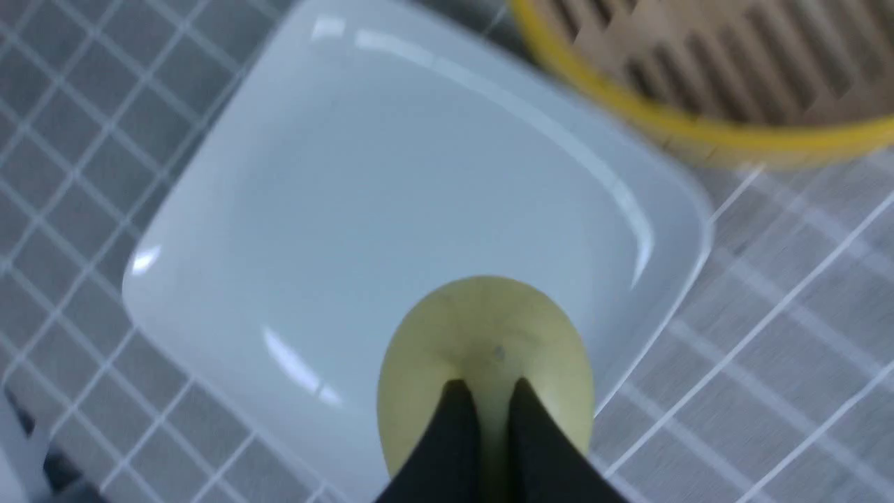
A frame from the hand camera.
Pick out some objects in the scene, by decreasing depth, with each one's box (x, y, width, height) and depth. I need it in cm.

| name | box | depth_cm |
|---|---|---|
| white rectangular plate | [124, 0, 587, 502] | 33.5 |
| yellow rimmed woven basket | [509, 0, 385, 169] | 27.6 |

